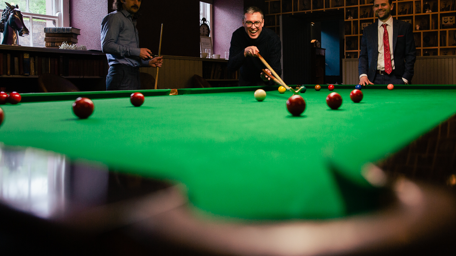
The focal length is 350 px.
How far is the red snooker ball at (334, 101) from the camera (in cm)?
141.7
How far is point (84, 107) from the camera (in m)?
1.134
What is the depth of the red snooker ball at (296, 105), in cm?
118.9
